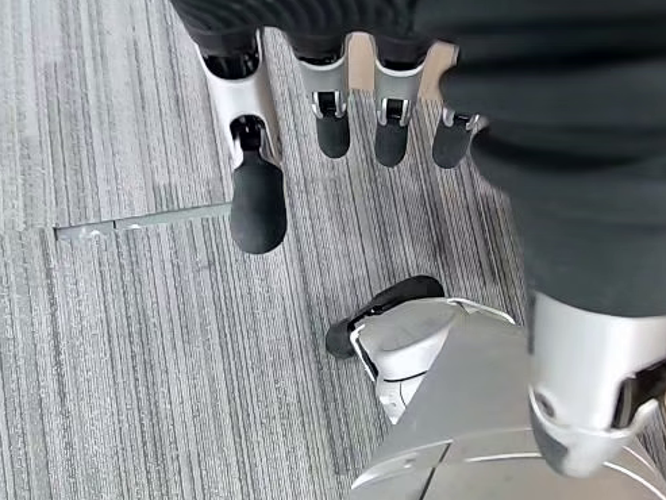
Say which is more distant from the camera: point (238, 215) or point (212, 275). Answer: Point (212, 275)
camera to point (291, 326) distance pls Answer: 60.7 cm
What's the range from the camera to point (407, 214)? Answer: 62.8 cm
